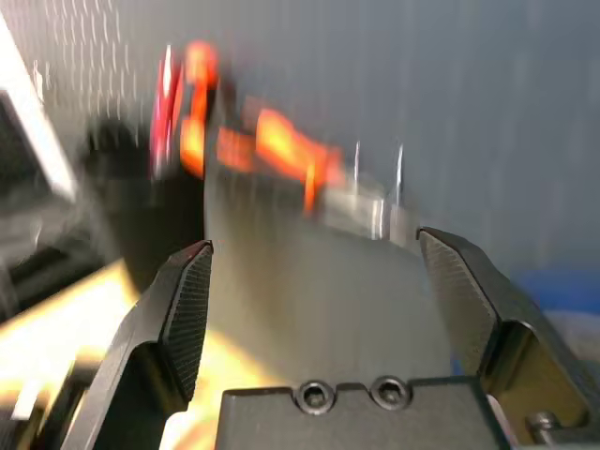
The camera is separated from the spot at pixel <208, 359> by 47.1 centimeters.
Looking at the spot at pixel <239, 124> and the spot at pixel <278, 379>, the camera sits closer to the spot at pixel <239, 124>.
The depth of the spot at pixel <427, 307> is 25.3 centimeters.
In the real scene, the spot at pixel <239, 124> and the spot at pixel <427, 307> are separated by 19.0 centimeters, point to point.
